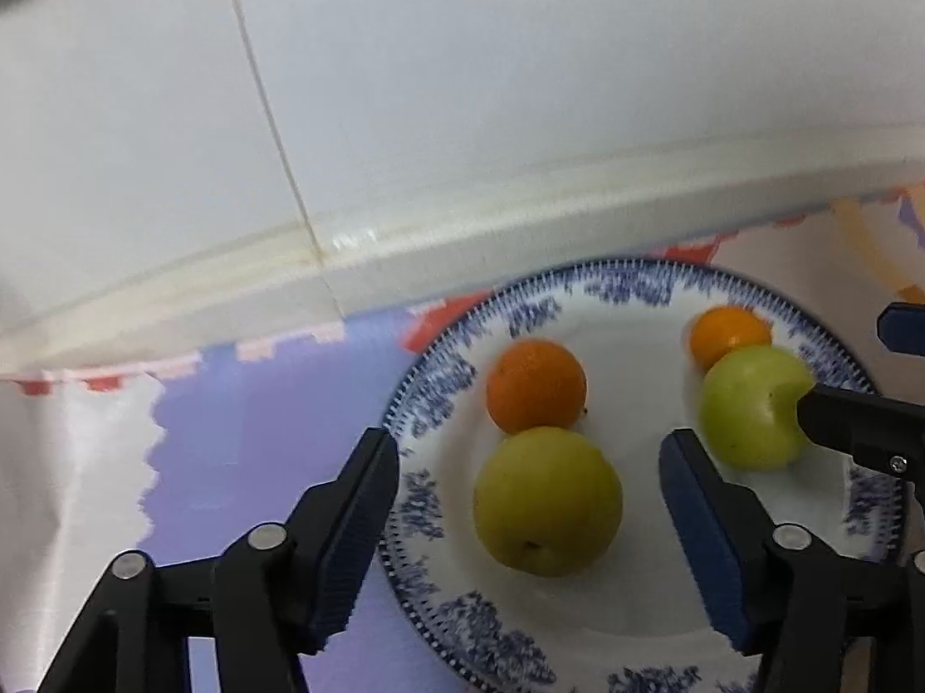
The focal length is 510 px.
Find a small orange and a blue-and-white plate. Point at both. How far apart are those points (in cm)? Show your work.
Small orange: at (536, 382), depth ≈ 18.8 cm
Blue-and-white plate: at (610, 648), depth ≈ 13.8 cm
Gap across the image ≈ 8.7 cm
Depth gap = 18.8 − 13.8 = 5.0 cm
Straight-line distance = √(gap across the image² + depth gap²) = √(8.7² + 5.0²) = 10.0 cm
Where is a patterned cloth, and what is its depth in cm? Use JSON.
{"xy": [163, 456], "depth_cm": 20.5}
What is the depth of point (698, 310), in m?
0.241
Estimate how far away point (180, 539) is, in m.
0.174
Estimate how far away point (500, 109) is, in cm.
22.0
